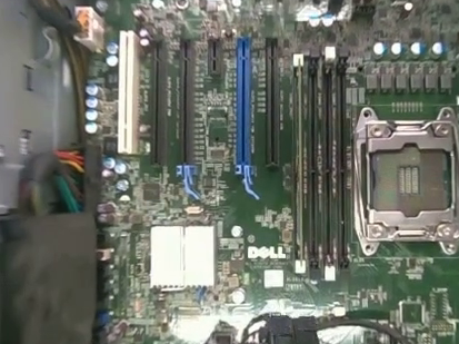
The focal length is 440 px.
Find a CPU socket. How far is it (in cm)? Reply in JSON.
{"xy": [410, 194], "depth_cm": 30.5}
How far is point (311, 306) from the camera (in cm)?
30.7
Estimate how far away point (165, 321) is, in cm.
31.0
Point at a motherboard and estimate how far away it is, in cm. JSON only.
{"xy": [317, 140], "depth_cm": 31.0}
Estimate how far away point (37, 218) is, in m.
0.23
